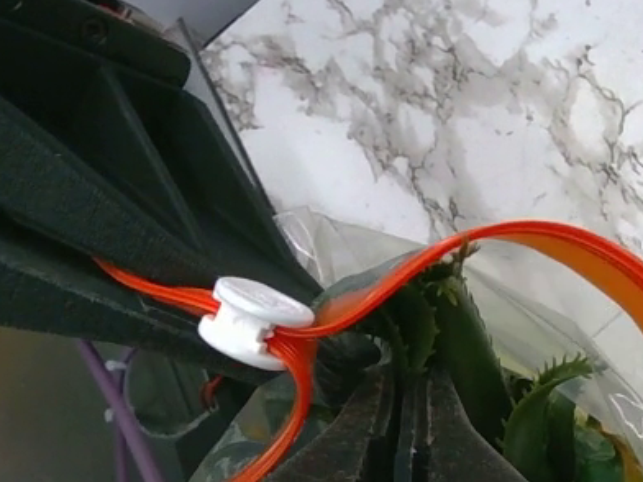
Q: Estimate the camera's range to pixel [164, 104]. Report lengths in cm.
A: The camera is 16.7 cm from pixel [164, 104].
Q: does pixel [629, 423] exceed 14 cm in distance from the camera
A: Yes.
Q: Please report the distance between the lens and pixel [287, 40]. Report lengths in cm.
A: Maybe 56.0 cm.
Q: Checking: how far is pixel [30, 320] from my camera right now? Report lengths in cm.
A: Maybe 12.5 cm.
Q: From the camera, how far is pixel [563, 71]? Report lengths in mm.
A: That's 408 mm.
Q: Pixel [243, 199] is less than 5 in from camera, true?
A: No.
